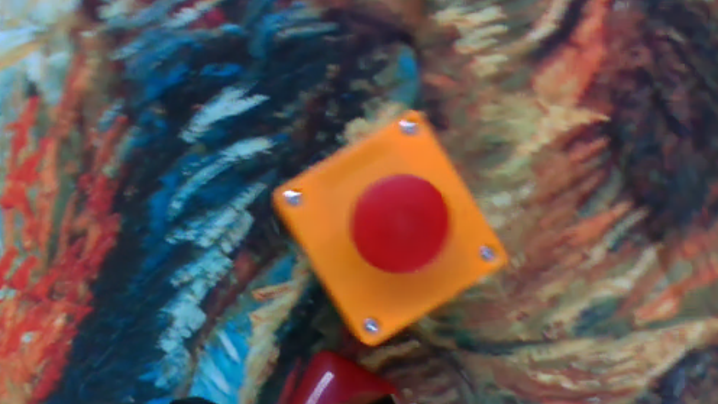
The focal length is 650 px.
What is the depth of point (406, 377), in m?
0.335
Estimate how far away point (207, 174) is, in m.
0.337
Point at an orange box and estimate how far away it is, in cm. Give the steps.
Pixel: (384, 299)
Edges: (342, 150), (437, 306)
Apparent span = √((437 - 342)² + (306 - 150)²) = 183 px
Physical span ≈ 7.7 cm
Distance = focal length × physical span / apparent span = 650 × 7.7 / 183 = 27.3 cm
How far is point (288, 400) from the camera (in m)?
0.332
